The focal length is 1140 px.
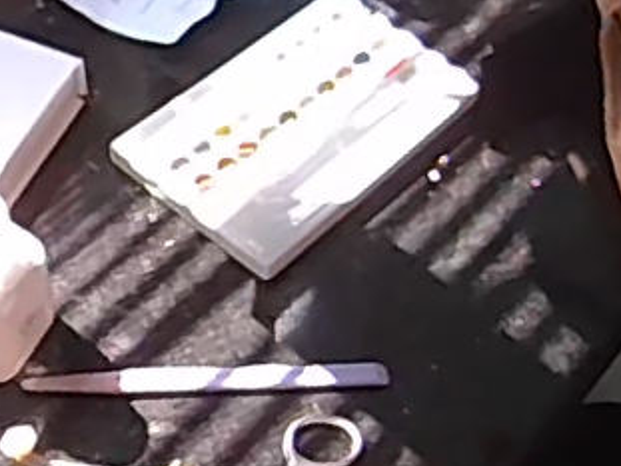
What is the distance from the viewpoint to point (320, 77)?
55.3 centimetres

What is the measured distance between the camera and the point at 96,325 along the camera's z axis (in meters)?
0.463

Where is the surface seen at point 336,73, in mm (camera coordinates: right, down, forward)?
(13, -76, 555)

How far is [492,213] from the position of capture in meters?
0.523

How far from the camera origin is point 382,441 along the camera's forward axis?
17.41 inches

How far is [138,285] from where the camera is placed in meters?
0.478

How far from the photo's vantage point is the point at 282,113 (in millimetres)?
534

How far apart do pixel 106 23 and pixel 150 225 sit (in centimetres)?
12.5

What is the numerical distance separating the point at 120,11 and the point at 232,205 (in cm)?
13.9

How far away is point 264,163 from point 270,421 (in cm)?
12.4

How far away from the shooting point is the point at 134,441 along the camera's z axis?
17.11 inches

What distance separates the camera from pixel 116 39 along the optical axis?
1.879ft

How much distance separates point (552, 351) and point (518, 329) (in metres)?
0.017

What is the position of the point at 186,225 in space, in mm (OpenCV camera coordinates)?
(-53, -3, 498)

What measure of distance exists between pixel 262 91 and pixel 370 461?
19.2 cm

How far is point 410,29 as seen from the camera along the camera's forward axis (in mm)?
595

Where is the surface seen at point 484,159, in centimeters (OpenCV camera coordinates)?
(8.3, -3.5, 54.5)

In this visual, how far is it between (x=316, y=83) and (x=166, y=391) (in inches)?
7.05
